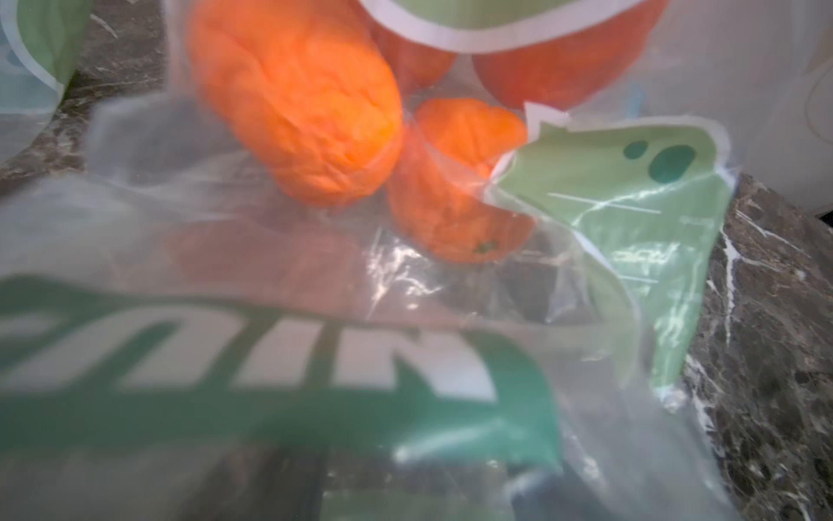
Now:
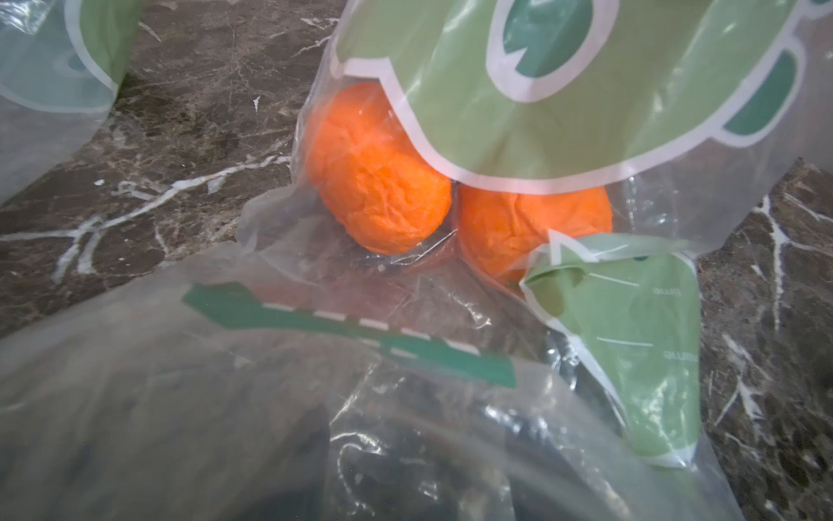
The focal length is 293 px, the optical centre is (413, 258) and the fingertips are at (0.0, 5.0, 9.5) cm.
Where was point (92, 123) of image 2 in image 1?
[32, 127]
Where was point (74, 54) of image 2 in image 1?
[10, 51]
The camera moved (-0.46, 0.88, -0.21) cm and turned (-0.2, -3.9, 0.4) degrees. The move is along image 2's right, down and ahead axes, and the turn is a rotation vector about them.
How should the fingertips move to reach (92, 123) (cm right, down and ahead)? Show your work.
Match in image 1: (32, 127)
Lens distortion: small, but non-square pixels can throw off triangulation
Estimated depth: about 16.7 cm
Right of the camera: about -18.4 cm
Down from the camera: about -7.2 cm
Offset = (right, down, depth) - fingertips = (-18.4, -7.2, 16.7) - (0.0, 5.0, 9.5) = (-18.4, -12.2, 7.2) cm
Between the fingers? no
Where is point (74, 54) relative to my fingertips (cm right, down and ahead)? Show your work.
Match in image 1: (10, 51)
Lens distortion: small
Without the rotation = (10, 51) rotated by (0.2, 3.9, -0.4) degrees = (61, 69)
Shift in y = 69 - 54 = 15 px
Pixels from centre = 69 - 258 = -189 px
Depth = (focal length * move down - pixels from centre * move ahead) / shift = (293 * 0.88 - (-189) * (-0.21)) / 15 = (257.84 - 39.69) / 15 = 218.15 / 15 = 14.5 cm
Right of the camera: about -16.9 cm
Down from the camera: about -9.5 cm
Offset = (right, down, depth) - fingertips = (-16.9, -9.5, 14.5) - (0.0, 5.0, 9.5) = (-16.9, -14.5, 5.0) cm
Between the fingers? no
